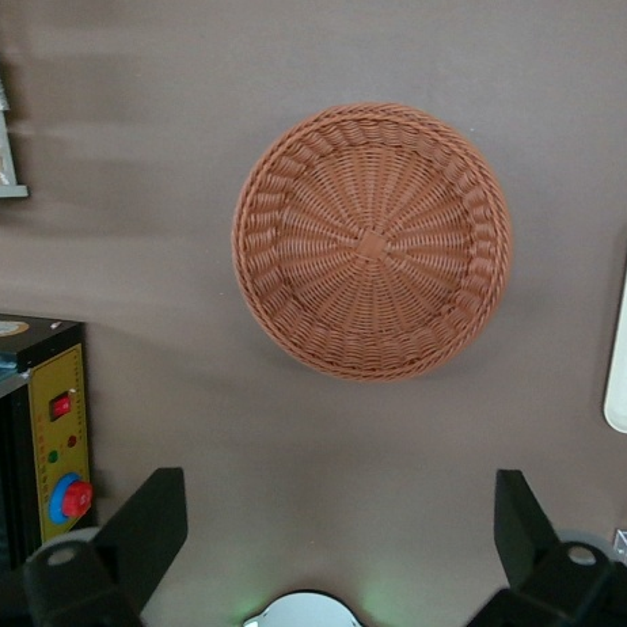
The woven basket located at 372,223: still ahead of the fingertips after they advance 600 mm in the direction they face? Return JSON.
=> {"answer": false}
